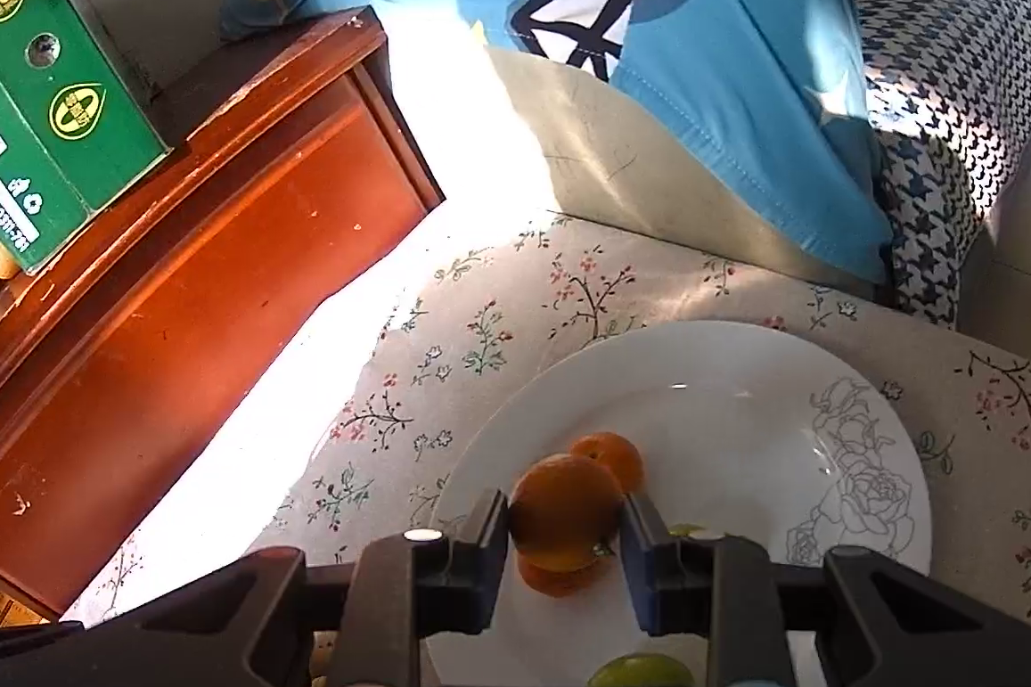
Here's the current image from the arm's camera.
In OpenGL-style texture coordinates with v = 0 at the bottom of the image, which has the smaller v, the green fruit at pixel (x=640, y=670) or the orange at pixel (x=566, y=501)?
The green fruit

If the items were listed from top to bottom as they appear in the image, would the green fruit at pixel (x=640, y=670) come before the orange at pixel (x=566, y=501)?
No

